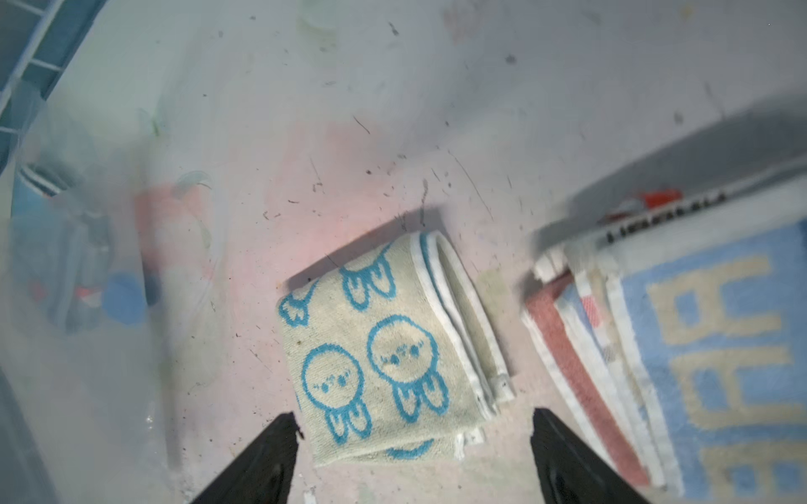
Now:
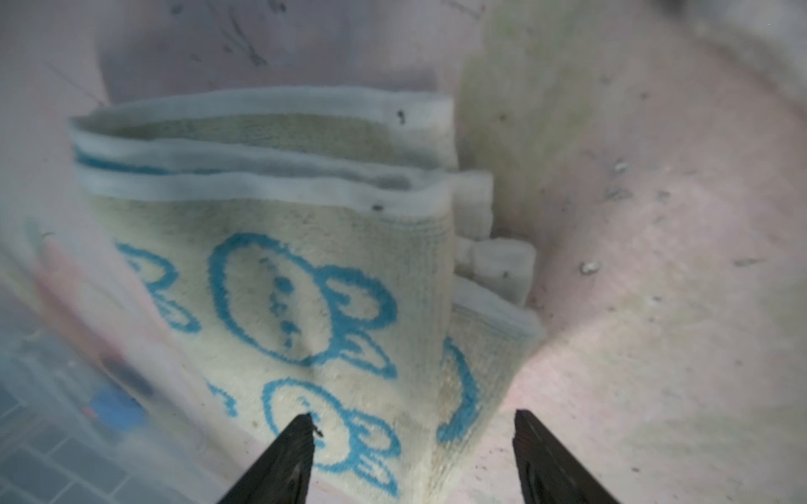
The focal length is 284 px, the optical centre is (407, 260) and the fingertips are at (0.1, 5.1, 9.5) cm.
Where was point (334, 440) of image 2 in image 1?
[335, 397]
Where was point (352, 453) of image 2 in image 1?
[335, 410]
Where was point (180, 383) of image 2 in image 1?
[191, 312]
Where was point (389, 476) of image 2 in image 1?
[344, 435]
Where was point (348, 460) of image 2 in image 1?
[328, 408]
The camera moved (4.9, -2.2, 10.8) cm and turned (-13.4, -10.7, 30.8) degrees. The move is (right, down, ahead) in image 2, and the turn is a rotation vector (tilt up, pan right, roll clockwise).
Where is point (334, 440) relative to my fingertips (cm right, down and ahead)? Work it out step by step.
In image 1: (335, 397)
Lens distortion: small
Corrected for the turn = (335, 397) rotated by (13.4, 10.7, -30.8) degrees = (447, 326)
Parallax in y = 326 - 440 = -114 px
Pixels from centre = 326 - 260 = 66 px
Depth = (focal length × move down - pixels from centre × move ahead) / parallax = (284 × (-2.2) - 66 × 10.8) / (-114) = (-624.8 - 712.8) / (-114) = -1337.6 / (-114) = 11.7 cm
Right of the camera ≈ -3.0 cm
Down from the camera ≈ 6.9 cm
Offset = (right, down, depth) - fingertips = (-3.0, 6.9, 11.7) - (0.1, 5.1, 9.5) = (-3.1, 1.8, 2.2) cm
Would the fingertips close on that exact spot? no
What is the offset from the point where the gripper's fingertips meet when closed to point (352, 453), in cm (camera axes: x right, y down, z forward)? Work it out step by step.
In image 1: (335, 410)
Lens distortion: small
Corrected for the turn = (335, 410) rotated by (13.4, 10.7, -30.8) degrees = (453, 336)
Parallax in y = 336 - 453 = -117 px
Pixels from centre = 336 - 260 = 76 px
Depth = (focal length × move down - pixels from centre × move ahead) / parallax = (284 × (-2.2) - 76 × 10.8) / (-117) = (-624.8 - 820.8) / (-117) = -1445.6 / (-117) = 12.4 cm
Right of the camera ≈ -2.4 cm
Down from the camera ≈ 7.9 cm
Offset = (right, down, depth) - fingertips = (-2.4, 7.9, 12.4) - (0.1, 5.1, 9.5) = (-2.5, 2.8, 2.9) cm
Would the fingertips close on that exact spot? no
